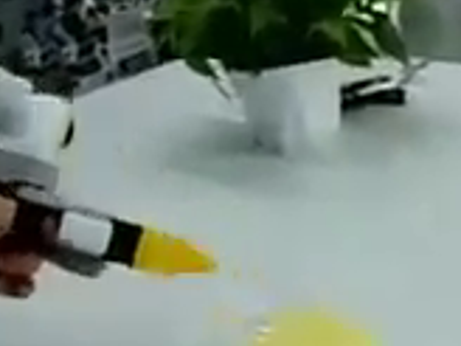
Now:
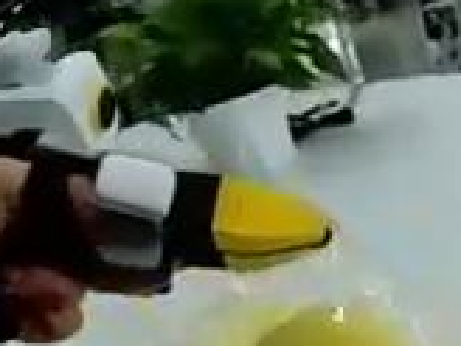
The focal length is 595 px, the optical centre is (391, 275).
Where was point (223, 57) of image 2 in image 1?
[286, 25]
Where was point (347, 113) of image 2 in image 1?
[398, 94]
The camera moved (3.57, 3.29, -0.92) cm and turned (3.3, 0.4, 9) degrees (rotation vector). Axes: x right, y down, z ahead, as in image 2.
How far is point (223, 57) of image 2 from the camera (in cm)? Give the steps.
Same point in image 1: (286, 25)
Lens distortion: too large to triangulate
Estimated depth ≈ 75.4 cm
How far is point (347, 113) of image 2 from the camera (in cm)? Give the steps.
Same point in image 1: (398, 94)
Lens distortion: too large to triangulate
Estimated depth ≈ 102.4 cm
